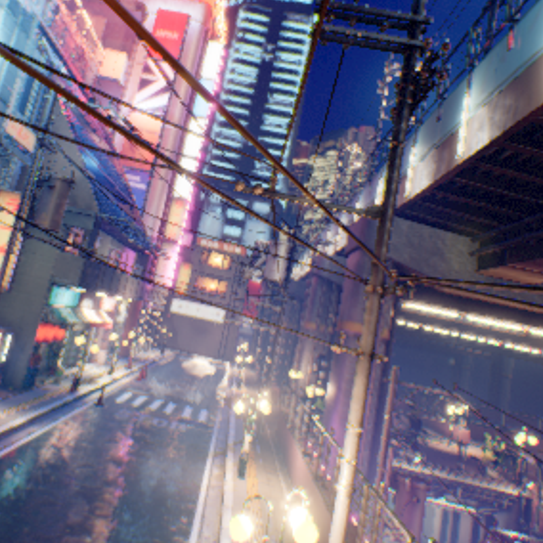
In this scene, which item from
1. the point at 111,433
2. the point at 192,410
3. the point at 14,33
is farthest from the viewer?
the point at 192,410

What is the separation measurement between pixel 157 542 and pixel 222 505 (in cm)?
289

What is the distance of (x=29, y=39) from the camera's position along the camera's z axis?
19450 millimetres

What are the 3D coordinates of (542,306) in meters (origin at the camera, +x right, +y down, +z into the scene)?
(1.92, 0.20, 4.72)

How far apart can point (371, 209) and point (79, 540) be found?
26.5 ft

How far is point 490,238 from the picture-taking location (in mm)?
22862

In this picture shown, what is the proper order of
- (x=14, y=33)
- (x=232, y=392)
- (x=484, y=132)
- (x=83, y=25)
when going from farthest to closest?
1. (x=83, y=25)
2. (x=232, y=392)
3. (x=14, y=33)
4. (x=484, y=132)

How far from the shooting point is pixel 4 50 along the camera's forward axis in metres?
2.23

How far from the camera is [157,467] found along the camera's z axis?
18.2 meters

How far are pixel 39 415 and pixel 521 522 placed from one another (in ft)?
64.9

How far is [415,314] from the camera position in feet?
129

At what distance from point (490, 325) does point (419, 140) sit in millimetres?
20297

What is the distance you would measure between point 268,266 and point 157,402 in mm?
9252

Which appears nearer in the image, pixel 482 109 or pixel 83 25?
pixel 482 109

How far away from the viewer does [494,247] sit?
21443mm

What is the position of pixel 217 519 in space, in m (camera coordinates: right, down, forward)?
(-1.35, 5.47, 14.96)

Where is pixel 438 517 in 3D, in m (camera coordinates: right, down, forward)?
(8.52, 12.46, 35.79)

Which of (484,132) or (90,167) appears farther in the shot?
(90,167)

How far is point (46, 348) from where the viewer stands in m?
27.8

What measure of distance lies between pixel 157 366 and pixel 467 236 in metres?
28.3

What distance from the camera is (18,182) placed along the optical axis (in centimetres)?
2441

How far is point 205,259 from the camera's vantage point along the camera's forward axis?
71942 millimetres

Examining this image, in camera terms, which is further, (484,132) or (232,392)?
(232,392)
